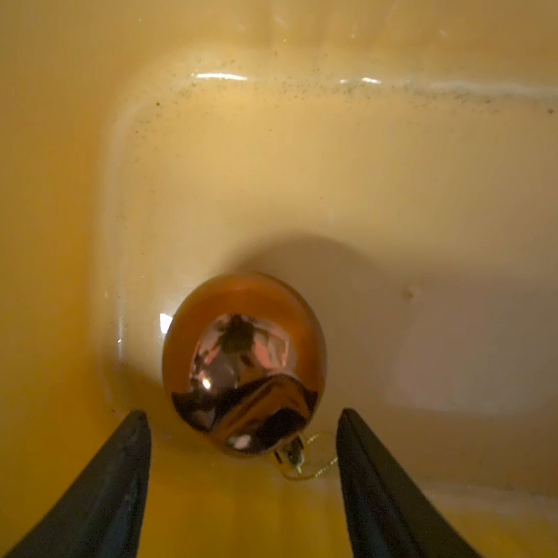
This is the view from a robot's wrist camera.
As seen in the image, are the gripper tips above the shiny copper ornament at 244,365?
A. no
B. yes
A.
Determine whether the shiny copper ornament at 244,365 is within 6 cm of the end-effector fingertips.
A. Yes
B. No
A.
